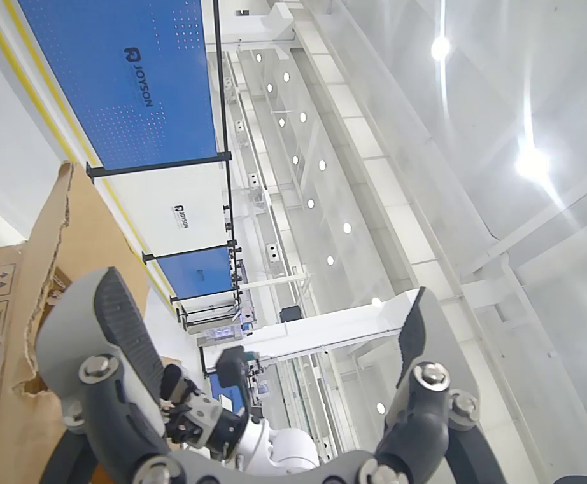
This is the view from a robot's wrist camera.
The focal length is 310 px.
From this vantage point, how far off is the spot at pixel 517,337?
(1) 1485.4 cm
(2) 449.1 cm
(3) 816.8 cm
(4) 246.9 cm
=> 2
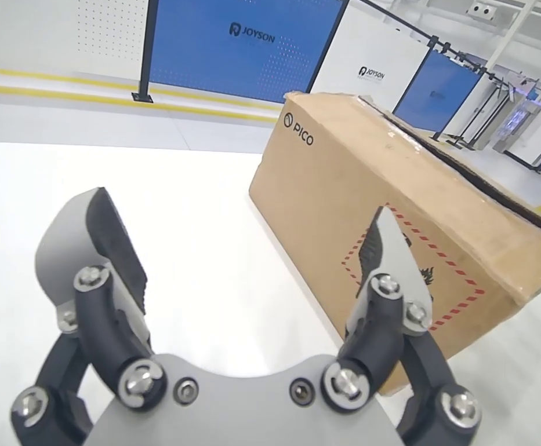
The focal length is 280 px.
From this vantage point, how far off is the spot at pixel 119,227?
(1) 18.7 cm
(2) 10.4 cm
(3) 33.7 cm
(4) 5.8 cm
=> 2
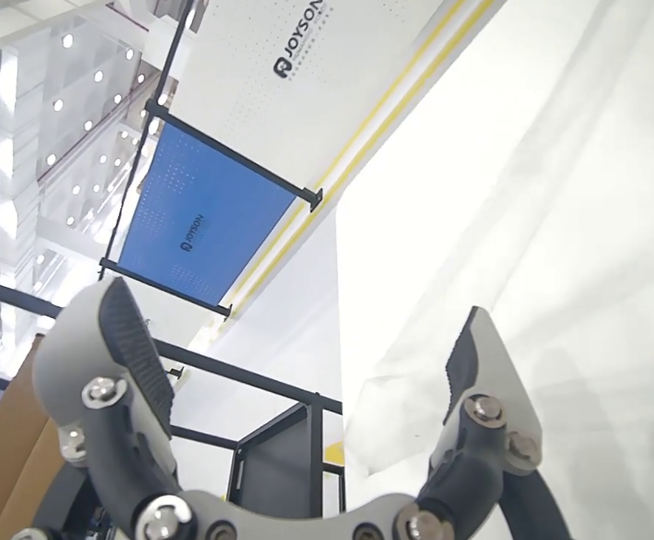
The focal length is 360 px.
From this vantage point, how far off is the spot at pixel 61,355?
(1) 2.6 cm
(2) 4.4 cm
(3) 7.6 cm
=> 3
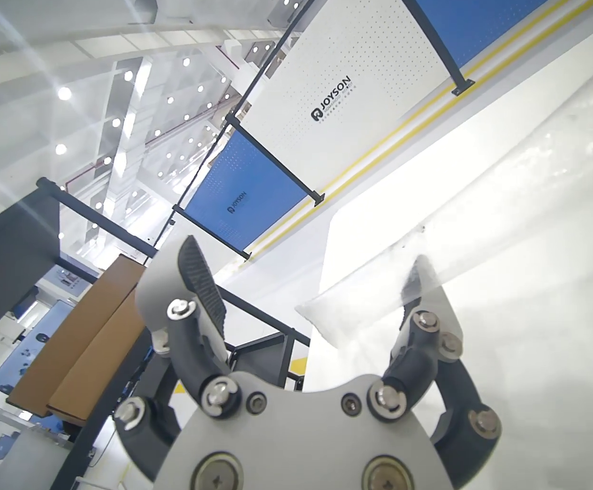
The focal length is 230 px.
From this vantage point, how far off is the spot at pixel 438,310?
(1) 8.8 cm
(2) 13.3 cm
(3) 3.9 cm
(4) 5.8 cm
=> 1
